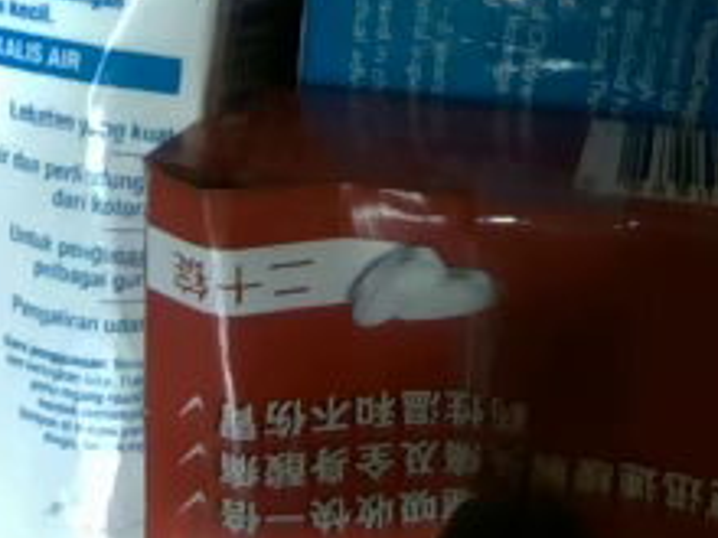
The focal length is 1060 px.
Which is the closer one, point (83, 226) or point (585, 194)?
point (585, 194)

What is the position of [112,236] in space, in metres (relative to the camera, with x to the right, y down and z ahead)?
(-0.023, -0.003, 0.105)

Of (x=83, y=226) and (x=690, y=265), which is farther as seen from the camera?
(x=83, y=226)

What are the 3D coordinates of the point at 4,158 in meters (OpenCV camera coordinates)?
(-0.034, -0.011, 0.107)

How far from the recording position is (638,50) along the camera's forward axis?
9.8 cm

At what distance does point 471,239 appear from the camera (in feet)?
0.281

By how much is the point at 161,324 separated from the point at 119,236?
0.015 m

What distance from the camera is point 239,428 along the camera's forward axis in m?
0.095

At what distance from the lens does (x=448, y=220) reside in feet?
0.281

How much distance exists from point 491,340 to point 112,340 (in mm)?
41

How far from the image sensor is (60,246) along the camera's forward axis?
0.108 m

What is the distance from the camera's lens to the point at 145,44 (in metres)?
0.099

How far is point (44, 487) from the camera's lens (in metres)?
0.119

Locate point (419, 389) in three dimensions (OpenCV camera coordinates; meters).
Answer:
(0.005, 0.010, 0.091)

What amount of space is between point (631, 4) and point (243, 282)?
0.044m

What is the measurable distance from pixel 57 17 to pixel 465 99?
3.9 centimetres

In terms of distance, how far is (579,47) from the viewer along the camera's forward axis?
0.325ft

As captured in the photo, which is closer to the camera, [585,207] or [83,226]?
[585,207]

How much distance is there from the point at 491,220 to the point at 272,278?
19 millimetres

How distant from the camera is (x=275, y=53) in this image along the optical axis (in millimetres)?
108
